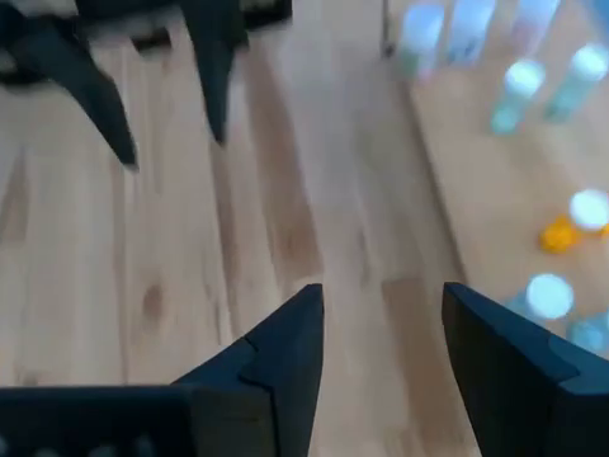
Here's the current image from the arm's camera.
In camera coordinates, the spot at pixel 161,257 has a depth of 0.395 m.
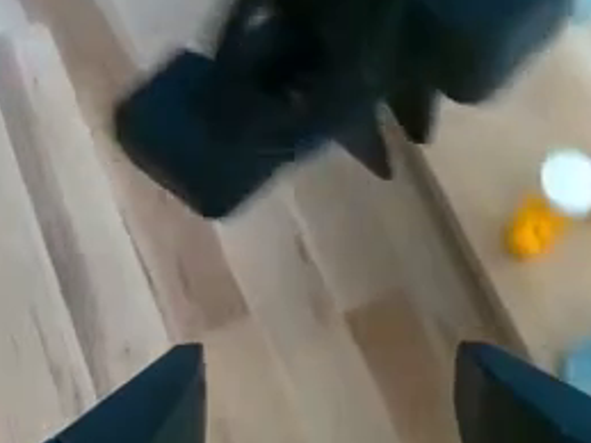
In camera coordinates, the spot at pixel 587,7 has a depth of 0.423 m.
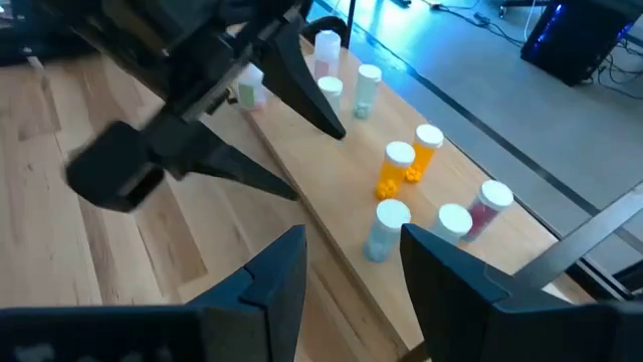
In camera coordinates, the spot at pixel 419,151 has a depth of 0.316 m.
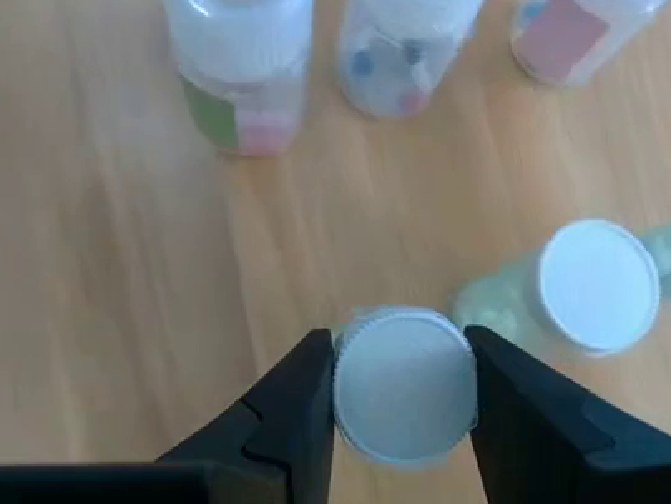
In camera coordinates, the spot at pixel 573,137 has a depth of 0.181 m.
